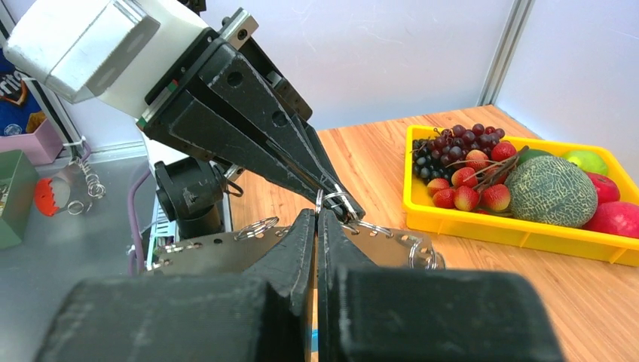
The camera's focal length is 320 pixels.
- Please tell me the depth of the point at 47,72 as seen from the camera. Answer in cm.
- 10.6 cm.
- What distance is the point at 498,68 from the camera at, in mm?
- 829 mm.
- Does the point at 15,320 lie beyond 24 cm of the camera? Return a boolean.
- True
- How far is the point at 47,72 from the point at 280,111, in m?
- 0.098 m.
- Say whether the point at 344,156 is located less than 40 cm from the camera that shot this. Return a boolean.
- False
